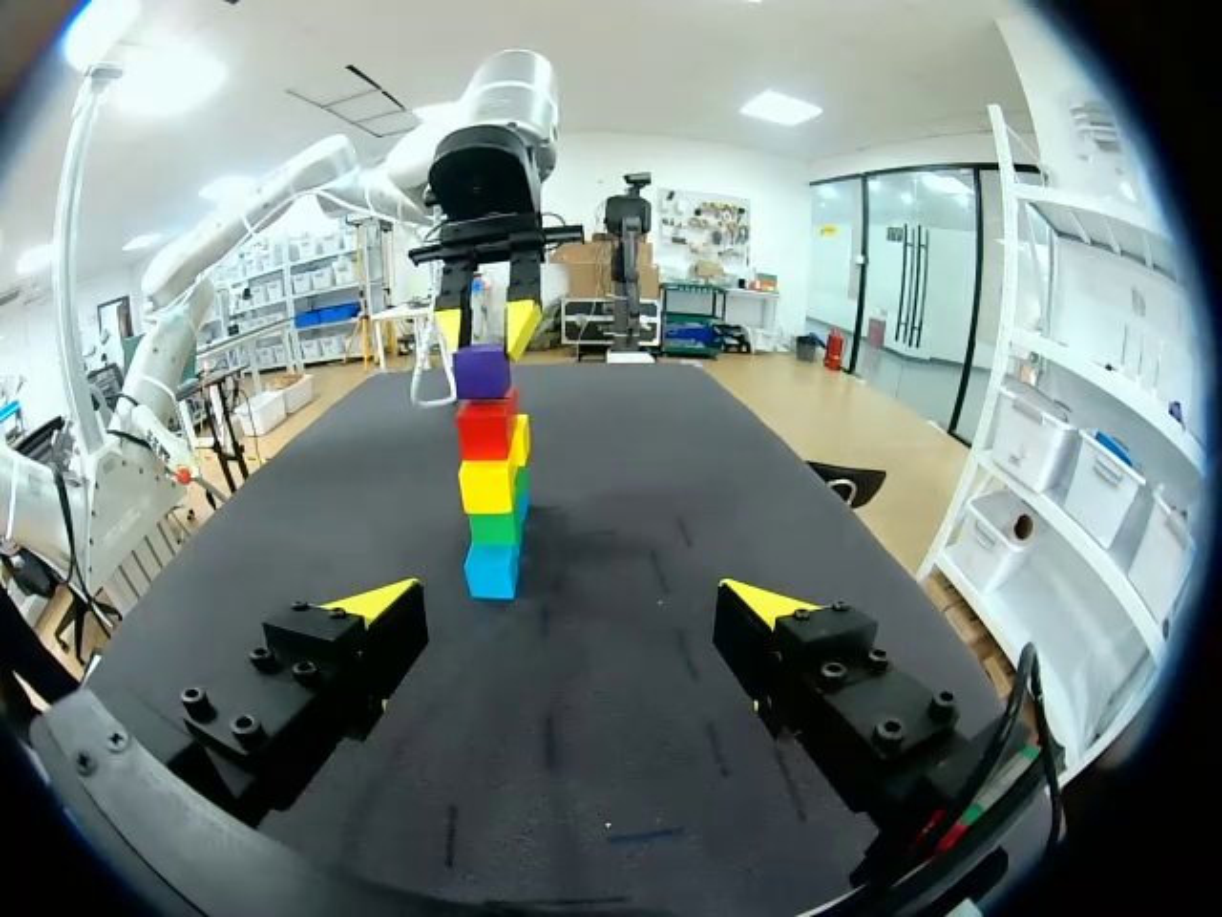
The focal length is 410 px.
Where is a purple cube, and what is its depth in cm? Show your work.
Position in the image: (482, 367)
Edge pixels: (481, 344), (481, 398)
Size in pixels = 398 - 344 = 54 px
Actual size: about 3.3 cm
Distance from the camera = focal length * actual size / size in pixels = 410 * 3.3 / 54 = 25.1 cm
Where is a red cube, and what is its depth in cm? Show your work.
Position in the image: (485, 421)
Edge pixels: (486, 400), (486, 459)
Size in pixels = 459 - 400 = 59 px
Actual size: about 3.6 cm
Distance from the camera = focal length * actual size / size in pixels = 410 * 3.6 / 59 = 25.0 cm
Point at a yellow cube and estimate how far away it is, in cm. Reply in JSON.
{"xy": [485, 482], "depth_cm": 24.2}
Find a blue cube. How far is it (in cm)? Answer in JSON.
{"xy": [489, 564], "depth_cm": 24.7}
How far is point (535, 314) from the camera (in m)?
0.256
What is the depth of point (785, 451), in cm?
45.8
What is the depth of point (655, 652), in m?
0.216
